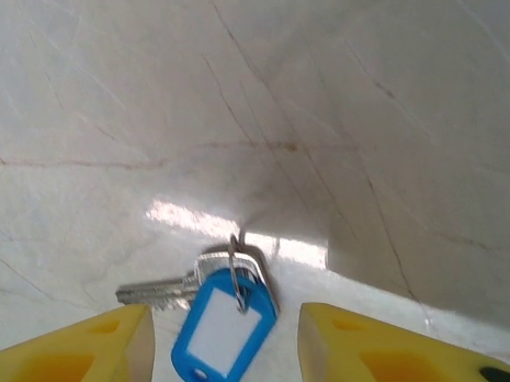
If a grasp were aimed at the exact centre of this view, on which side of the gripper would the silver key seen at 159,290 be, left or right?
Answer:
left
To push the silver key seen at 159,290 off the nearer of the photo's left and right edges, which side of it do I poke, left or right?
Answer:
right
